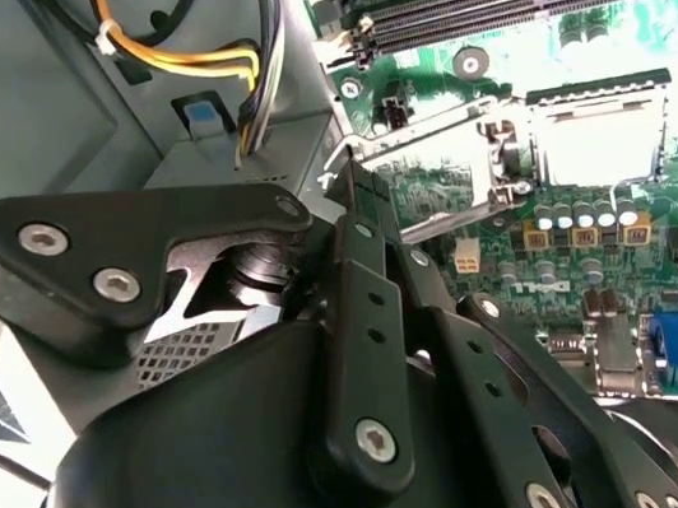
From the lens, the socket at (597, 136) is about 17.5 cm away.
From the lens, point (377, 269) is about 11.6 cm away.
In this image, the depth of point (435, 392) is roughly 9.2 cm.
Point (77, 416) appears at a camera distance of 6.5 cm.
